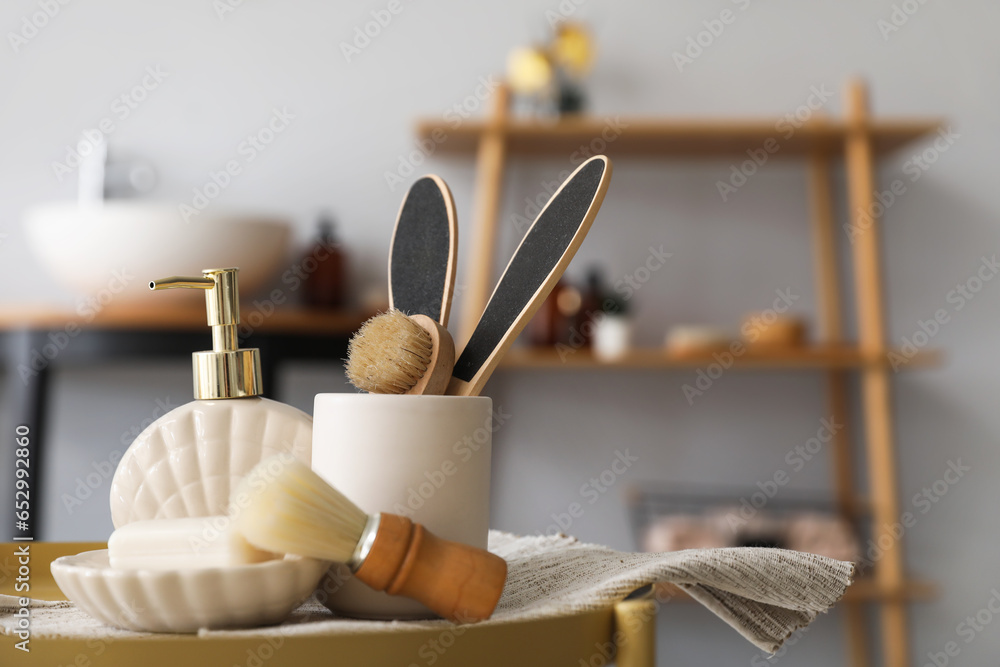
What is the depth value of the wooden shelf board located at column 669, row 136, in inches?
74.7

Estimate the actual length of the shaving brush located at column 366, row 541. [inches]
4.7

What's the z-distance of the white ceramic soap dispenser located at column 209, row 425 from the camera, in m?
0.661

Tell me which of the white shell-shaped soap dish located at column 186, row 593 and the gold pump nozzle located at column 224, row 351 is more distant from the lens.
gold pump nozzle

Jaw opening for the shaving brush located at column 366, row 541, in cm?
2.9

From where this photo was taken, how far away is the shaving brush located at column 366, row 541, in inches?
22.2

